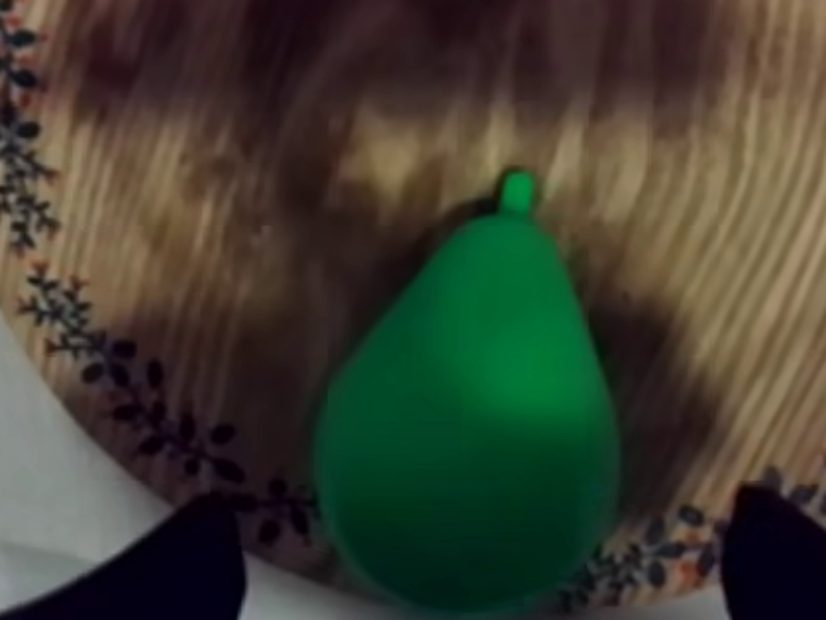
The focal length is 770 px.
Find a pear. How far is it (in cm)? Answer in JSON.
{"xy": [467, 438], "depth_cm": 13.5}
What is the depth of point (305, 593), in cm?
19.9
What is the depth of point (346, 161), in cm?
16.7
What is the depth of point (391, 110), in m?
0.165
